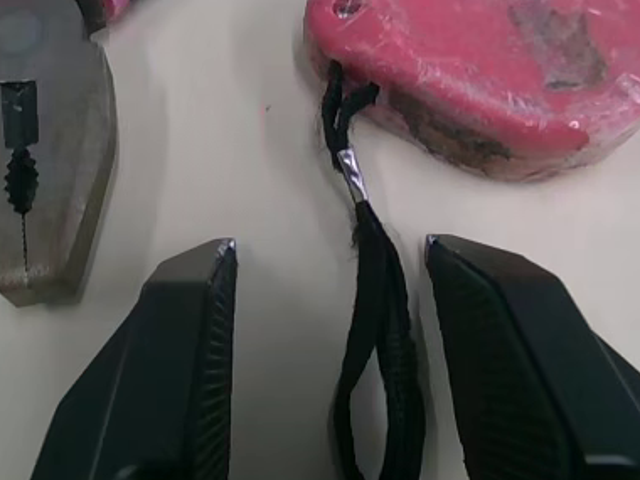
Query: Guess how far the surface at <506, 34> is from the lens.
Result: Approx. 10.2 cm.
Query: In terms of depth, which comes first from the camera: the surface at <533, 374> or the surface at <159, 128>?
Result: The surface at <533, 374>.
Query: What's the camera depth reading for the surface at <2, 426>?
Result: Approx. 9.0 cm.
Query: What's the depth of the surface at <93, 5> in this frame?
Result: Approx. 10.7 cm.
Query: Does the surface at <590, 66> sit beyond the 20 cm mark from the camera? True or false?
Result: False.
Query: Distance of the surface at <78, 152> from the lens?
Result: Approx. 9.5 cm.
